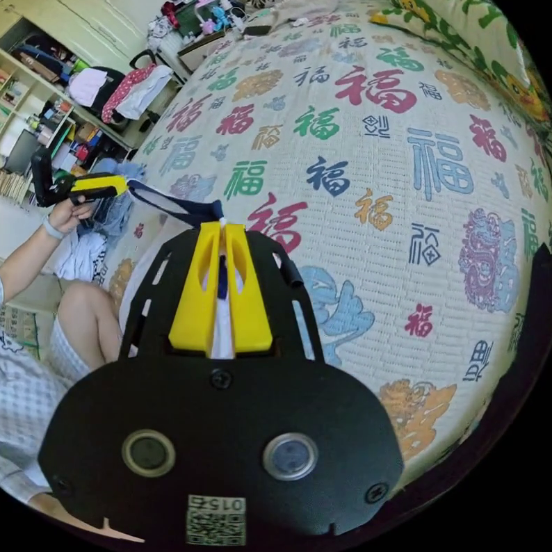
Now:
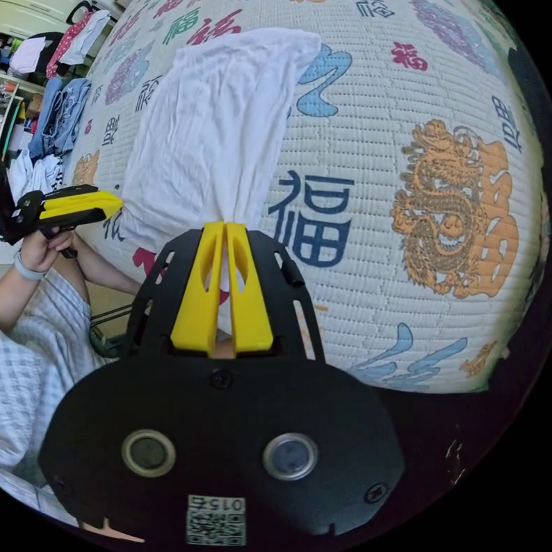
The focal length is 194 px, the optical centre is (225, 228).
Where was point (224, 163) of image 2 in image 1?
hidden
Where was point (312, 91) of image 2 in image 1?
[332, 345]
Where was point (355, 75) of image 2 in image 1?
[368, 339]
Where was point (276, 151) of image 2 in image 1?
hidden
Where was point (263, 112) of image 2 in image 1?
hidden
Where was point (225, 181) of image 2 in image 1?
hidden
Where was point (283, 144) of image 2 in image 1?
hidden
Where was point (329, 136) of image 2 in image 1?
hidden
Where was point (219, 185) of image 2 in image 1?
hidden
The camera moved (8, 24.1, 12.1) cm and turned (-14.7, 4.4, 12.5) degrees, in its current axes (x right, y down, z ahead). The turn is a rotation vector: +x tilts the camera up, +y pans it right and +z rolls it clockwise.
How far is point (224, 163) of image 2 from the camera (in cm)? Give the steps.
In image 1: hidden, so can't triangulate
Depth ≈ 23.4 cm
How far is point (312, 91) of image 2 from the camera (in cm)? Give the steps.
In image 1: (332, 345)
Lens distortion: too large to triangulate
Depth ≈ 18.4 cm
